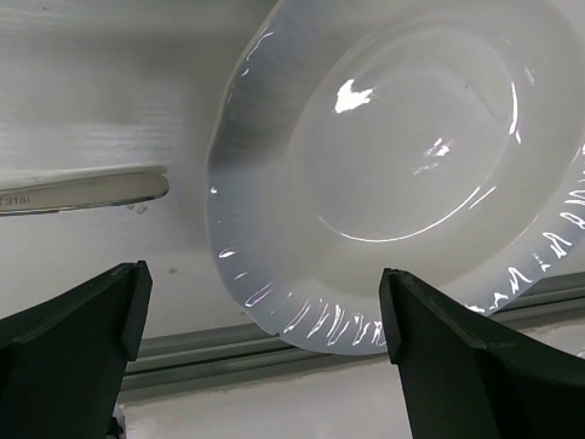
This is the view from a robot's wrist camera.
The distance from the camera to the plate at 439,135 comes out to 230mm.
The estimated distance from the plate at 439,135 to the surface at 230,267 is 119mm.
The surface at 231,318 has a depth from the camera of 261mm.
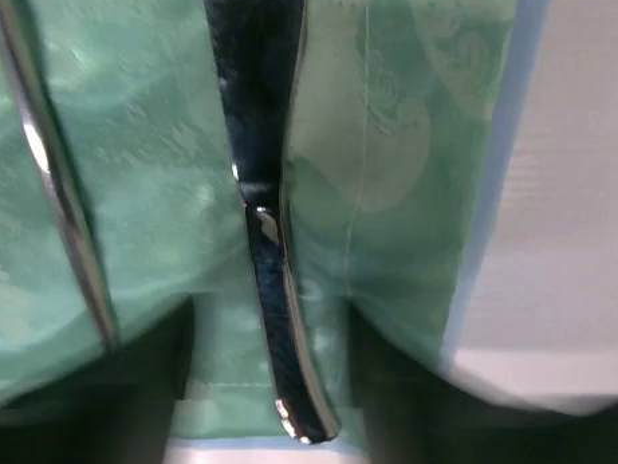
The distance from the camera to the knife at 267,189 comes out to 131mm.
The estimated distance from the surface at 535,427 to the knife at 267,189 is 104mm.
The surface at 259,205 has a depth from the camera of 134mm.
